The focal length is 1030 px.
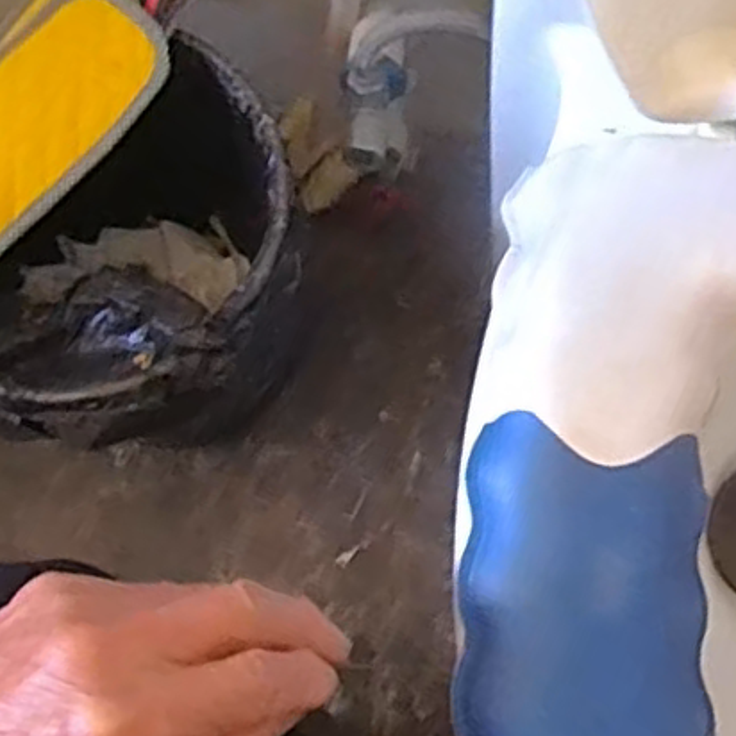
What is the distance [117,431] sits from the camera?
58.0 cm

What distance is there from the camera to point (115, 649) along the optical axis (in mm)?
303

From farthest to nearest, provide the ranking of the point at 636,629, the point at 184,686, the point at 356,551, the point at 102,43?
the point at 356,551 > the point at 102,43 > the point at 636,629 > the point at 184,686

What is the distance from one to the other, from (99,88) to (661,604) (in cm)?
43.6

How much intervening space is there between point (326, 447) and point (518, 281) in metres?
0.431

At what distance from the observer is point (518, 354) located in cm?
39.8

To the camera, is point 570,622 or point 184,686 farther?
point 570,622

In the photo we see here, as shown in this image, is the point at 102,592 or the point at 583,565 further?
the point at 583,565

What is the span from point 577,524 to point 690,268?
0.108 meters

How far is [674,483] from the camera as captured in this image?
0.381 m

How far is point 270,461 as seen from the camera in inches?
32.35

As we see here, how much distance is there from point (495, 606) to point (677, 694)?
7.3cm

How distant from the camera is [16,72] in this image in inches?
24.17

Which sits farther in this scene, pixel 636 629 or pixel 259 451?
pixel 259 451

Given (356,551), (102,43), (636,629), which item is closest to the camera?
(636,629)

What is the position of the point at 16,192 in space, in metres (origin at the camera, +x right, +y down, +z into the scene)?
(-0.197, -0.100, 0.592)

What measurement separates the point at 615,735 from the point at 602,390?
4.78 inches

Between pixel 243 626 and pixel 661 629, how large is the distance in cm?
15.2

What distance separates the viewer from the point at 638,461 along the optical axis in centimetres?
37.5

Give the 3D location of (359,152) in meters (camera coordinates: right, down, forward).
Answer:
(-0.004, -0.135, 0.642)

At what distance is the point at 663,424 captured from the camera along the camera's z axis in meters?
0.381

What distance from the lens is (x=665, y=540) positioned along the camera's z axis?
1.232 ft

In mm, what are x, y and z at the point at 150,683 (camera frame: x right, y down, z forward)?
(-61, 90, 300)
